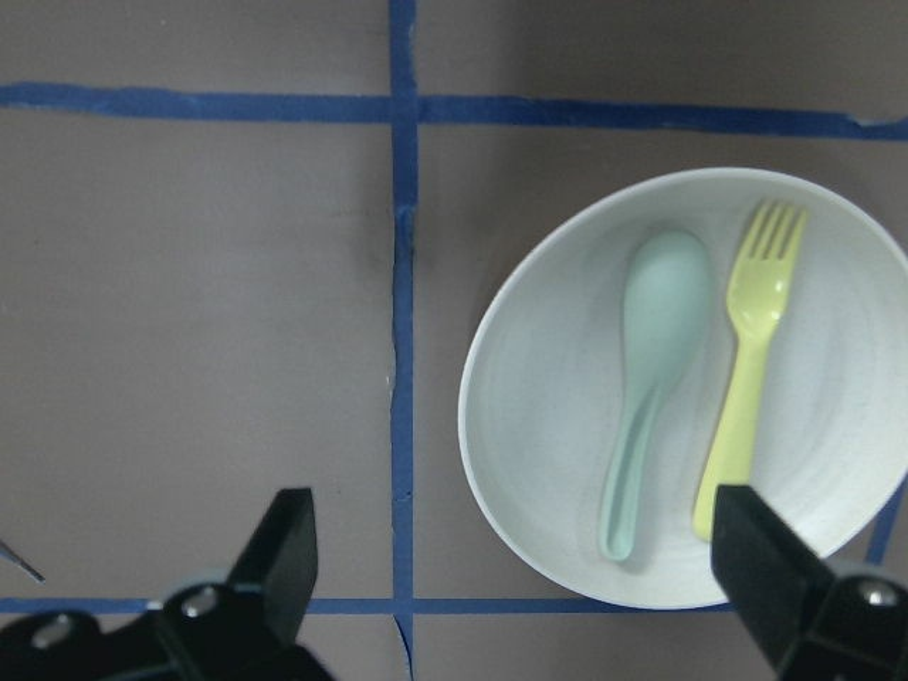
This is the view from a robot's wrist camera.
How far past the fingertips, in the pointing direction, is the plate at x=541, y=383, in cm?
approximately 13.0 centimeters
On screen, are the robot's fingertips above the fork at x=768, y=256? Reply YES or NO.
NO
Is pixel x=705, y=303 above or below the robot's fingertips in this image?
above
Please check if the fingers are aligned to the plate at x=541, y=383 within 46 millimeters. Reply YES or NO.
YES
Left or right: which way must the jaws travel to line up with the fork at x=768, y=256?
right
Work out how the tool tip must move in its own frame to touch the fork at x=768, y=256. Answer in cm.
10.6 centimeters right, 4.9 centimeters up, 11.8 centimeters forward
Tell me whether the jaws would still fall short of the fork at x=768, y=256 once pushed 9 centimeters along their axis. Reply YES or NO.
YES
